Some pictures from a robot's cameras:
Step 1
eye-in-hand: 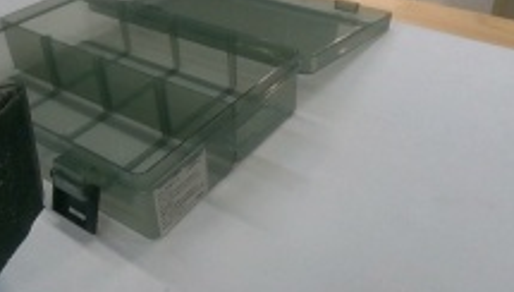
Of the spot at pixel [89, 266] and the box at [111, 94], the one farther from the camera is the box at [111, 94].
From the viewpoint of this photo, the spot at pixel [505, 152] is 27.8cm away.
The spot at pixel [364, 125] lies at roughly 30.5cm from the camera.
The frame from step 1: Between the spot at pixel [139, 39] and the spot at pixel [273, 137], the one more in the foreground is the spot at pixel [273, 137].
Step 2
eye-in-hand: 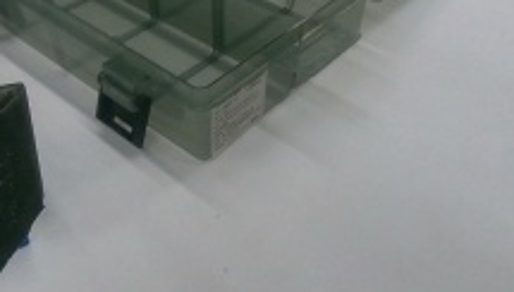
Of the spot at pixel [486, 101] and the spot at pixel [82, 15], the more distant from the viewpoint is the spot at pixel [82, 15].
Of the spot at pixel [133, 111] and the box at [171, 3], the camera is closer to the spot at pixel [133, 111].
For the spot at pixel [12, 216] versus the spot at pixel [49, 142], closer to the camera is the spot at pixel [12, 216].
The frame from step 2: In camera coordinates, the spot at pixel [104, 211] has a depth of 19.8cm.
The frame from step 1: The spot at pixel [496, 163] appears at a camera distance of 27.2cm.
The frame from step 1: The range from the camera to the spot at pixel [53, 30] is 36.6cm.
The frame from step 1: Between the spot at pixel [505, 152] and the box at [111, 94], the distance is 22.6cm.
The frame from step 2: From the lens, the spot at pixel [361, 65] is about 27.3cm away.
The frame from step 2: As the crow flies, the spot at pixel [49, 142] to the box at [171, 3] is 10.3cm.
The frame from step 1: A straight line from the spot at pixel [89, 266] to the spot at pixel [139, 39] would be 19.3cm long.
